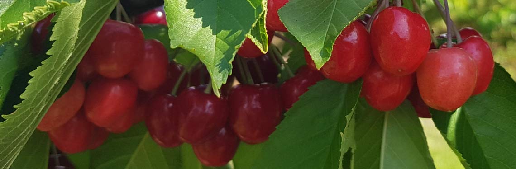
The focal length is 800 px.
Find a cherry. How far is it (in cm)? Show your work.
Pixel: (347, 55)
Endpoints: (329, 78), (367, 30)
Span in pixels = √((367 - 329)² + (78 - 30)²) = 61 px
Real span ≈ 2.3 cm
Distance = focal length × real span / span in pixels = 800 × 2.3 / 61 = 30.2 cm
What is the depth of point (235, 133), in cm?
36.2
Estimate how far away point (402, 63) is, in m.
0.29
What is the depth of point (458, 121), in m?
0.33
